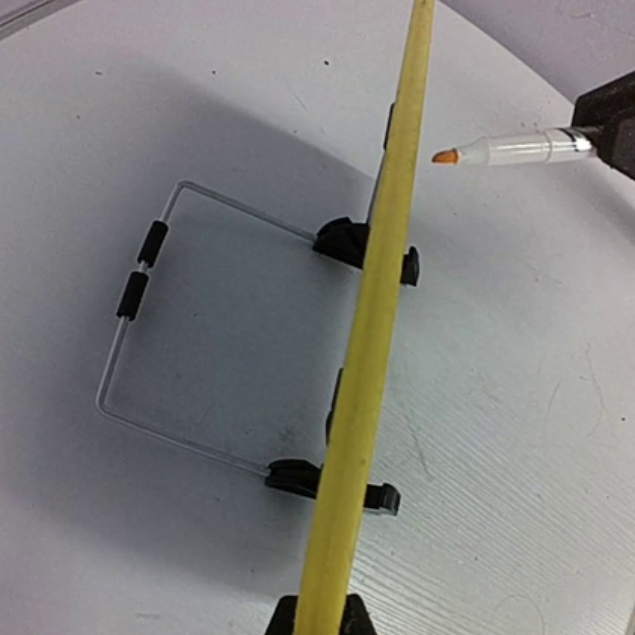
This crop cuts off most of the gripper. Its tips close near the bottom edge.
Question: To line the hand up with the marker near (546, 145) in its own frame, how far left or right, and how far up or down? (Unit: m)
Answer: right: 0.063 m and up: 0.084 m

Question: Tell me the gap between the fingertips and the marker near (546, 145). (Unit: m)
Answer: 0.133 m

